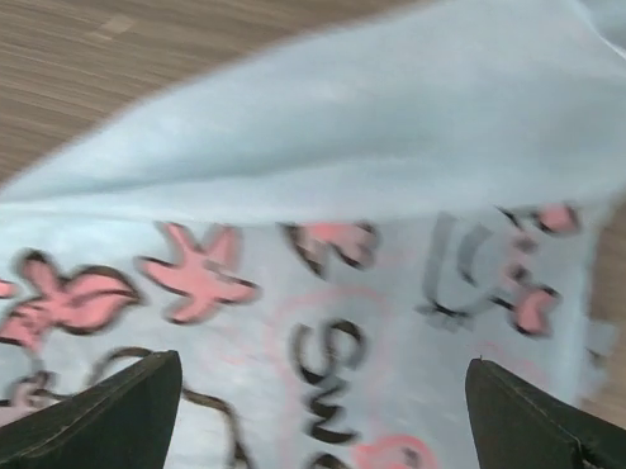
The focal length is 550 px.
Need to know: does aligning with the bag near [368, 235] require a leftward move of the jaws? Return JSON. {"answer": false}
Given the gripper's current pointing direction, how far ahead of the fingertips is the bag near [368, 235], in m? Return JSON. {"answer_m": 0.09}
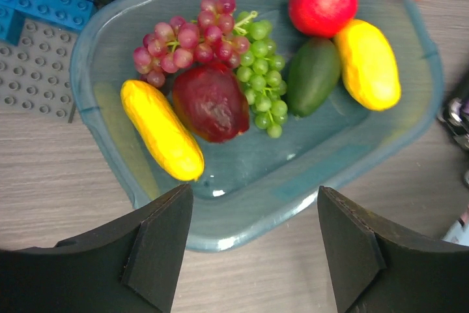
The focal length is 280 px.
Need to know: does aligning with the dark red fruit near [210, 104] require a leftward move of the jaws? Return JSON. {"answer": true}
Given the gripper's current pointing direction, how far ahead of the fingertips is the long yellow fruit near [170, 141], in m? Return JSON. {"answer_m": 0.12}
